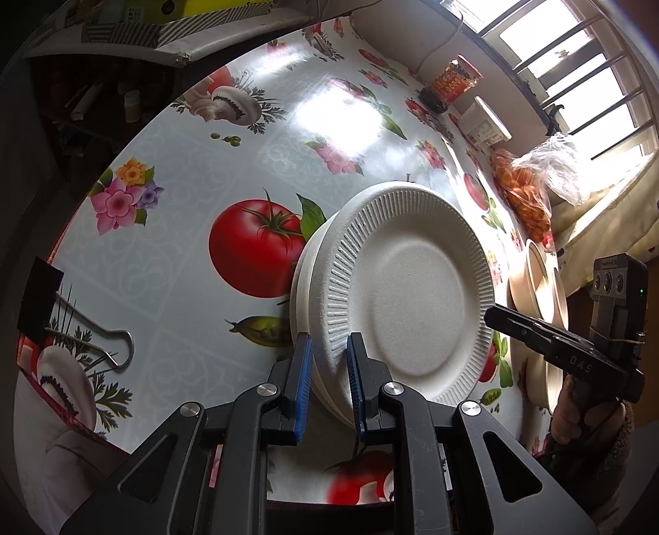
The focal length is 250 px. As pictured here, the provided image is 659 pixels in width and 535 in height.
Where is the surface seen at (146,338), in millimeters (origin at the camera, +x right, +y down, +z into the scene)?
(-98, 34, 108)

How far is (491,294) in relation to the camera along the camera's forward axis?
0.610ft

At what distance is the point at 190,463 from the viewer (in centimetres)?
4.5

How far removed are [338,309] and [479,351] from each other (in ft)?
0.442

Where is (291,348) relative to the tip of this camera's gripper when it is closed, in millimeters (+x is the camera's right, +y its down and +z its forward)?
(-21, 8, 15)

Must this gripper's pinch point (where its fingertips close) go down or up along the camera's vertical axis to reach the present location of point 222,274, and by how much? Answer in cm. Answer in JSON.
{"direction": "up", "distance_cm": 3.6}

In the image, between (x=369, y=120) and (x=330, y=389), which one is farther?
(x=369, y=120)

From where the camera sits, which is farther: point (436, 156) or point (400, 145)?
point (436, 156)

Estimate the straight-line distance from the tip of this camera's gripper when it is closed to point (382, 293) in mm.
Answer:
47

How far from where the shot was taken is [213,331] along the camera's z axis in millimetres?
127

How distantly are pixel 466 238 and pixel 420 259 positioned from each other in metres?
0.055

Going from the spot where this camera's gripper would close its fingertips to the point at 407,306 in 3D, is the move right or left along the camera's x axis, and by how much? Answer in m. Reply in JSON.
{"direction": "right", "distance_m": 0.053}

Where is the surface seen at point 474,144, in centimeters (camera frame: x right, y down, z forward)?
(32.3, -29.0, 43.5)

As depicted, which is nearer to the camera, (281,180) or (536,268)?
(281,180)

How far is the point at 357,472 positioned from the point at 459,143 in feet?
1.709

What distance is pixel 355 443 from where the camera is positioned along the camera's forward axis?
0.463ft

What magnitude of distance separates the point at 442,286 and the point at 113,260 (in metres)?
0.225

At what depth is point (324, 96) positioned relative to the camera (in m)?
0.239

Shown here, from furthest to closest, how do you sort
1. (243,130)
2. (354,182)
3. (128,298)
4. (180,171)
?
(354,182)
(243,130)
(180,171)
(128,298)

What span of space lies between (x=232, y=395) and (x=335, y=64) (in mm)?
429

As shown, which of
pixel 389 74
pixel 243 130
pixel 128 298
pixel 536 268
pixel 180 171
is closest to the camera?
pixel 128 298

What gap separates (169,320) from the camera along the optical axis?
11.8 cm

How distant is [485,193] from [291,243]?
379 mm

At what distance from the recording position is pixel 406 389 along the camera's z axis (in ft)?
0.247

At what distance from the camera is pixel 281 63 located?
0.224 m

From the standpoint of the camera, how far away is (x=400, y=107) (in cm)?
31.9

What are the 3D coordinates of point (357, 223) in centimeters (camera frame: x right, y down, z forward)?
(1.6, -2.9, 13.8)
